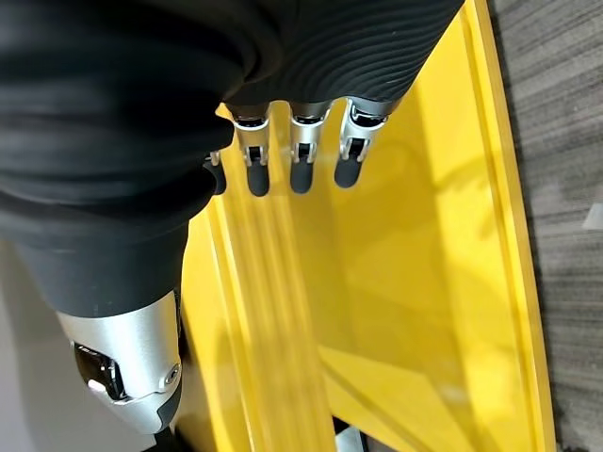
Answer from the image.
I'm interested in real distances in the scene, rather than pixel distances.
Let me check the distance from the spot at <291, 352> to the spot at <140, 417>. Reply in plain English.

Roughly 5 cm.

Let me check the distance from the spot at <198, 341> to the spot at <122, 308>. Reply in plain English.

Roughly 7 cm.

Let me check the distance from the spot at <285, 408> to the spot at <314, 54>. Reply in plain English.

Roughly 12 cm.

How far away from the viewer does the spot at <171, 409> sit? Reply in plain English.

The depth is 9 cm.

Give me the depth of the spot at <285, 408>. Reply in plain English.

Roughly 11 cm from the viewpoint.

